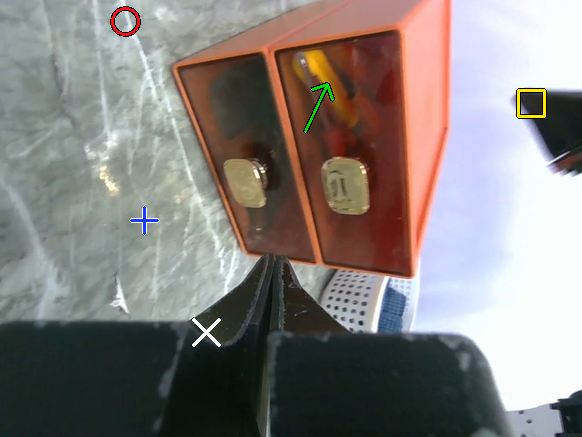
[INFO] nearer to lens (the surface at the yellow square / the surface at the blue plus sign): The surface at the blue plus sign
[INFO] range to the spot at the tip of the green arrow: 19.4 cm
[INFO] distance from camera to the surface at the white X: 7.3 cm
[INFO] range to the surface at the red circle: 20.2 cm
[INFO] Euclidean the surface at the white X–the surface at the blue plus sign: 17.1 cm
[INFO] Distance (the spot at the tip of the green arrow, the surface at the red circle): 12.2 cm
